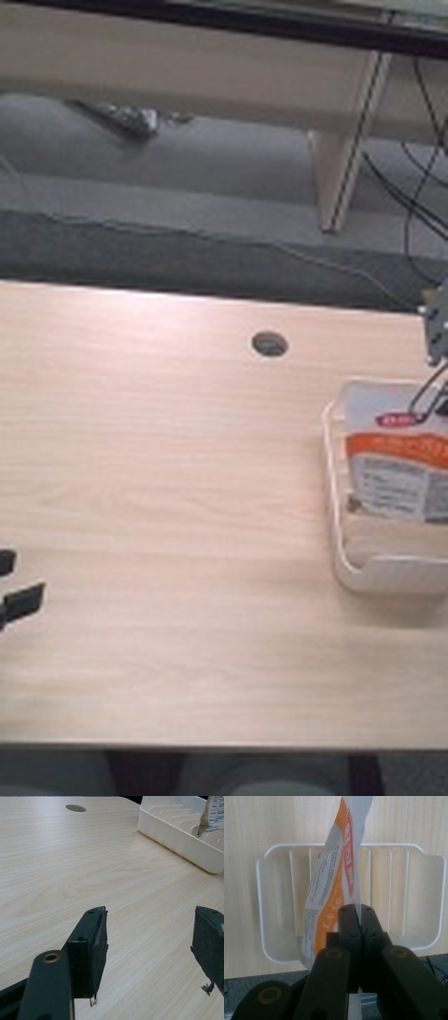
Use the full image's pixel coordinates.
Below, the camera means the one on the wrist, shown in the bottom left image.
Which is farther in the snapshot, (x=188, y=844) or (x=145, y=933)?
(x=188, y=844)

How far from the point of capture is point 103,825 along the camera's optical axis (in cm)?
46.3

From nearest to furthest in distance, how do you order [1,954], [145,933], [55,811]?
1. [1,954]
2. [145,933]
3. [55,811]

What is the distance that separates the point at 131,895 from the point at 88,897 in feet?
0.20

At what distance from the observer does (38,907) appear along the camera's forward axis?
23.9cm

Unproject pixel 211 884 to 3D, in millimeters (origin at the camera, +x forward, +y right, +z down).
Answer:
(350, 180, -42)

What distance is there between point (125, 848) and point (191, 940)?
0.23 m

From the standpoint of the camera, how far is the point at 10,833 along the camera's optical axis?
354mm

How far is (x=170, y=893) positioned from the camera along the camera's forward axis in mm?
307

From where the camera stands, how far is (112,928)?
0.23m

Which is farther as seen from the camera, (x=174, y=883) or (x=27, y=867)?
(x=174, y=883)

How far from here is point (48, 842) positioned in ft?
1.17

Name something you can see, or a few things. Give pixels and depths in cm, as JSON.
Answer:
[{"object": "tray", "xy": [189, 844], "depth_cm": 37.5}]

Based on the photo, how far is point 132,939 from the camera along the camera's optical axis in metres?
0.23

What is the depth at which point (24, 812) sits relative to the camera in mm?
434

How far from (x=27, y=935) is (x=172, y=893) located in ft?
0.68

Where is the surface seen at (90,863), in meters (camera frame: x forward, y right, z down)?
(0.329, -0.033, -0.071)

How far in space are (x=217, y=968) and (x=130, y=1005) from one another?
11.5 cm
